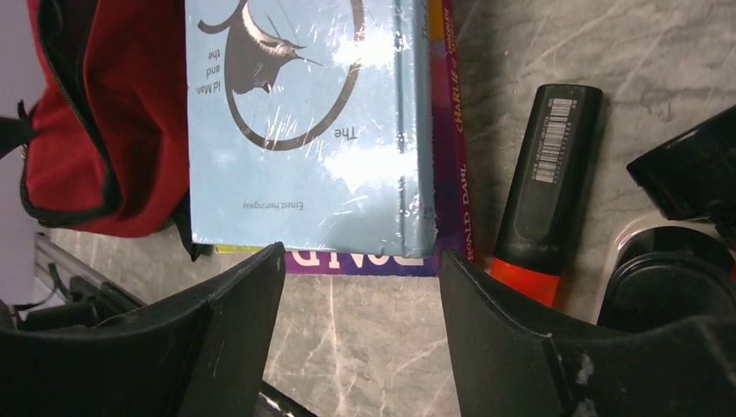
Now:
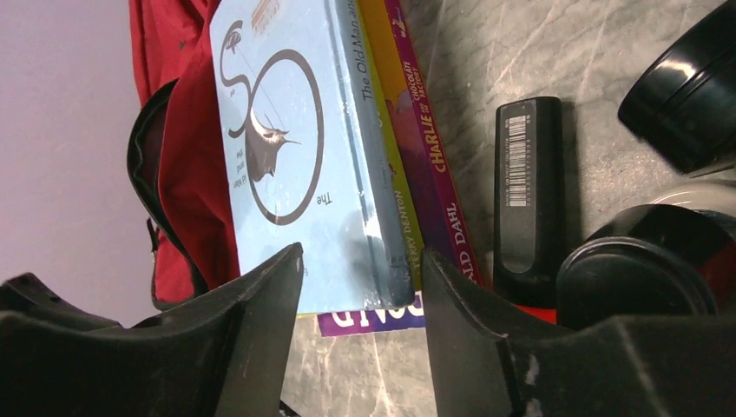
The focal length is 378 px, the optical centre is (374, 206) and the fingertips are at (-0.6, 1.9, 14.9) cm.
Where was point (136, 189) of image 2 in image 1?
[51, 64]
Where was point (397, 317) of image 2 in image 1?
[379, 264]
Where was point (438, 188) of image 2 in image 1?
[456, 147]
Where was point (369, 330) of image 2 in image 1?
[338, 272]
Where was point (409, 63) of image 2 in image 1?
[448, 12]
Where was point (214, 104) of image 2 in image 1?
out of view
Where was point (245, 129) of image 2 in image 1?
[229, 26]
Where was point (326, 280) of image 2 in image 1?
[329, 218]
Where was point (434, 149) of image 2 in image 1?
[457, 108]
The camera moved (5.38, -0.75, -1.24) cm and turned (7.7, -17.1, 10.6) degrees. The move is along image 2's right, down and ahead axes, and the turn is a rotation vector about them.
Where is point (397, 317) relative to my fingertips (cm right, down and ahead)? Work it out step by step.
In image 1: (379, 264)
Lens distortion: small
Corrected for the turn = (379, 264) rotated by (-7.7, 17.1, -10.6) degrees = (514, 309)
Disparity in x = 514 - 397 = 117 px
Pixels from centre = 514 - 374 = 140 px
Depth = (focal length · move right - pixels from centre · move ahead) / disparity = (378 · 5.38 - 140 · (-1.24)) / 117 = (2033.64 - (-173.6)) / 117 = 2207.24 / 117 = 18.9 cm
Right of the camera = (x - centre x) · depth / focal length = (397 - 374) · 18.9 / 378 = 1.1 cm
Down from the camera = (y - centre y) · depth / focal length = (317 - 206) · 18.9 / 378 = 5.5 cm
From the fingertips = (right, down, depth) - fingertips = (1.1, 5.5, 18.9) - (-0.6, 1.9, 14.9) = (1.7, 3.6, 4.0) cm
Between the fingers? no
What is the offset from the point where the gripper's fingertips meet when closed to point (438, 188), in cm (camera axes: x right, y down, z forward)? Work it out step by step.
In image 1: (456, 147)
Lens distortion: small
Corrected for the turn = (456, 147) rotated by (-7.7, 17.1, -10.6) degrees = (574, 168)
Disparity in x = 574 - 438 = 136 px
Pixels from centre = 574 - 374 = 200 px
Depth = (focal length · move right - pixels from centre · move ahead) / disparity = (378 · 5.38 - 200 · (-1.24)) / 136 = (2033.64 - (-248)) / 136 = 2281.64 / 136 = 16.8 cm
Right of the camera = (x - centre x) · depth / focal length = (438 - 374) · 16.8 / 378 = 2.8 cm
Down from the camera = (y - centre y) · depth / focal length = (188 - 206) · 16.8 / 378 = -0.8 cm
From the fingertips = (right, down, depth) - fingertips = (2.8, -0.8, 16.8) - (-0.6, 1.9, 14.9) = (3.4, -2.7, 1.9) cm
Between the fingers? no
